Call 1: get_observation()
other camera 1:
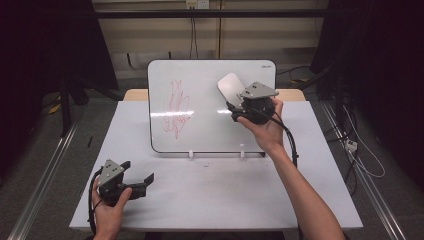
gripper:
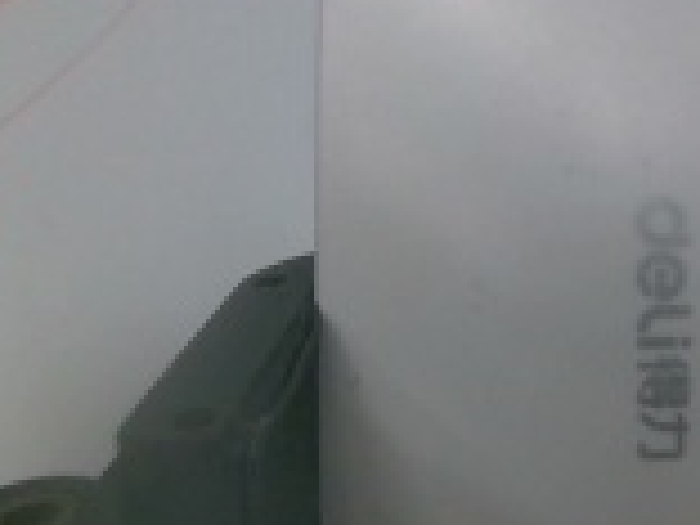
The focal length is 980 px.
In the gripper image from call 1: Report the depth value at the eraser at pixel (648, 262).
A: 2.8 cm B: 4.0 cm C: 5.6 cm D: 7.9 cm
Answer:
D
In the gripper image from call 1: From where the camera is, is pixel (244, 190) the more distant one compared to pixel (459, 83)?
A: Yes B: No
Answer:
A
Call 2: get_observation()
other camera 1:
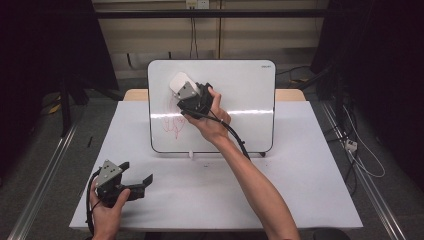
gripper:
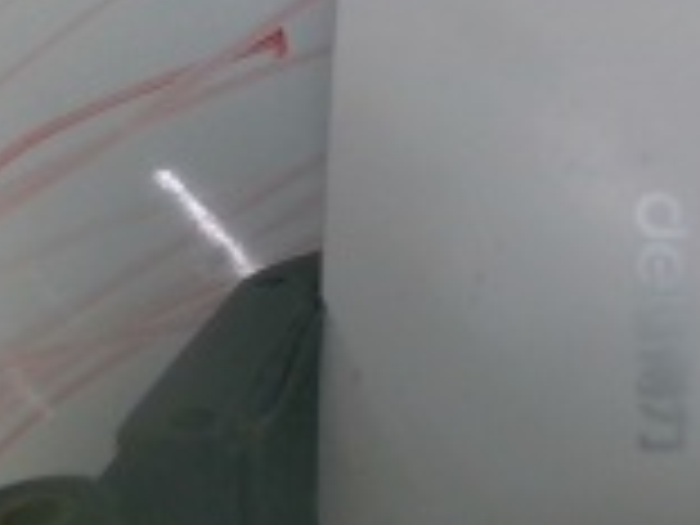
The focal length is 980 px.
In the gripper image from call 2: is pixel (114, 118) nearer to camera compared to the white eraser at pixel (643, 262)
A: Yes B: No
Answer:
B
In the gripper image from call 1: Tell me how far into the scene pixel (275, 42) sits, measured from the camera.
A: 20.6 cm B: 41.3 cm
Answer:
A
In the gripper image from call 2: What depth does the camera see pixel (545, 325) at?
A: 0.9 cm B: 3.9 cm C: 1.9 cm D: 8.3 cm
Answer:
D
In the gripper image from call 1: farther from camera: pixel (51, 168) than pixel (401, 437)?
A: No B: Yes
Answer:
B
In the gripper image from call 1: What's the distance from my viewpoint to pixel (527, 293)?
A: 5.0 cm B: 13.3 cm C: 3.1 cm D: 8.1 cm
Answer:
D
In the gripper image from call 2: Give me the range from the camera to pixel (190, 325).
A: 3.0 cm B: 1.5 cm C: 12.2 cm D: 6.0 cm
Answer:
C
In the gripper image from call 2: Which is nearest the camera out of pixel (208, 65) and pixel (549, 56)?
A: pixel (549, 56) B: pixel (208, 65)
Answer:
A
